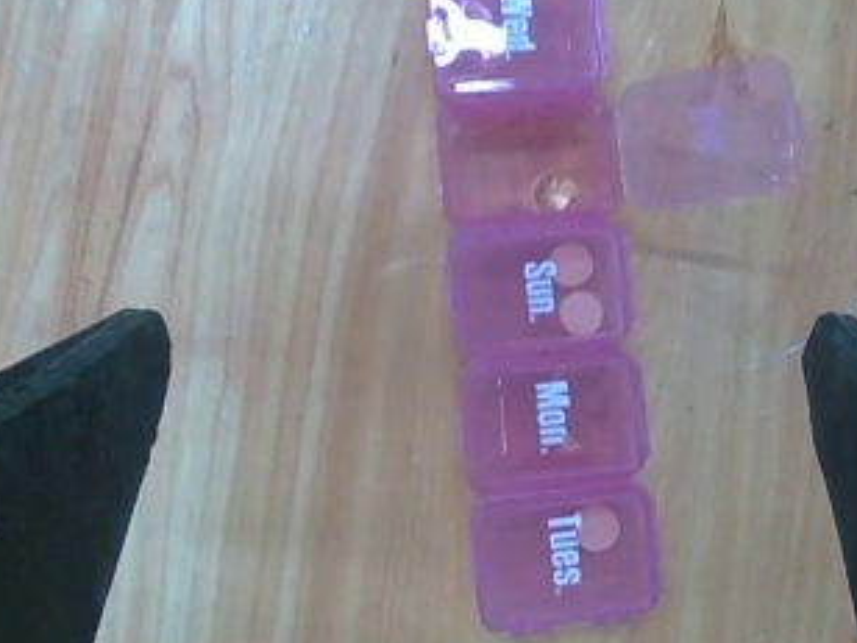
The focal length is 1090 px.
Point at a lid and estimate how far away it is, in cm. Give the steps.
Position in the image: (566, 560)
Opposite edges: (473, 572), (659, 550)
Size in the image = sqrt((659 - 473)**2 + (572 - 550)**2) = 187 px
Physical size ~ 3.9 cm
Distance from the camera = focal length * physical size / size in the image = 1090 * 3.9 / 187 = 22.7 cm
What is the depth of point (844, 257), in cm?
26.7
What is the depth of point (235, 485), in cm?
24.1
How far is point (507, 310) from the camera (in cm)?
23.1
